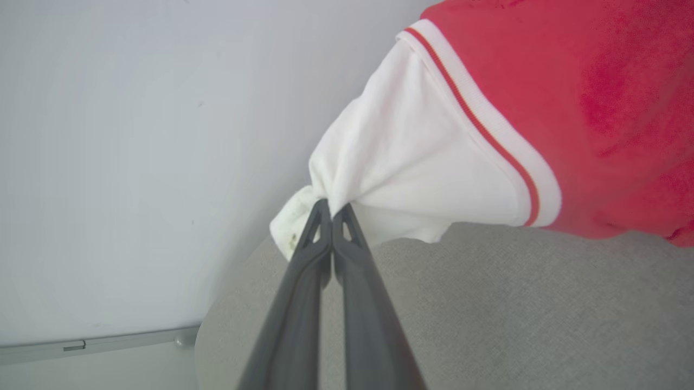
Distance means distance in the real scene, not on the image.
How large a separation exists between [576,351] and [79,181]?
0.638 m

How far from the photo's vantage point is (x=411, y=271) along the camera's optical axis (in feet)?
0.983

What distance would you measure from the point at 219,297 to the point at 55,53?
39.4 cm

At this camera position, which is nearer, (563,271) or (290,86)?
(563,271)

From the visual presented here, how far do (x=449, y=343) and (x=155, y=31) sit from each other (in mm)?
493

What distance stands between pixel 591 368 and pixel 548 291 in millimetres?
67

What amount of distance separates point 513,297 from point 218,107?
0.466 metres

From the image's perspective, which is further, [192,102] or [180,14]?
[192,102]

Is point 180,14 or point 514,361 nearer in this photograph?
point 514,361

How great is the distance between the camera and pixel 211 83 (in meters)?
0.392

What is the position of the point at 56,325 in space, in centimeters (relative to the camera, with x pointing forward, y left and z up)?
(41.9, 49.4, -23.8)

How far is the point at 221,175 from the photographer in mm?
431

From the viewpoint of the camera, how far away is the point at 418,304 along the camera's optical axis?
0.284 m

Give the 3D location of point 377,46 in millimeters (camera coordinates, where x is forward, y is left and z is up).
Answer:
(484, -61, 261)

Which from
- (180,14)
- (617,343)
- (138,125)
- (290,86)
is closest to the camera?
(617,343)

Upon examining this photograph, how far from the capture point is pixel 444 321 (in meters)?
0.267

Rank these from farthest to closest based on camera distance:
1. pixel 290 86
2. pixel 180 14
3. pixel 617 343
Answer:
pixel 290 86
pixel 180 14
pixel 617 343

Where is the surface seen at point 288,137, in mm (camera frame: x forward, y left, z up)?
(517, 111, 98)

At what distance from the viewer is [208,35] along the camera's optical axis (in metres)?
0.349

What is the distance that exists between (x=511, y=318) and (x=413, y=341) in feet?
0.320

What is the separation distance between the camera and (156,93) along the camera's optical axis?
0.365 m

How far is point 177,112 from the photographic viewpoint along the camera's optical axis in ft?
1.298

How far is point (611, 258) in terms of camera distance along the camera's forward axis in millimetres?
224
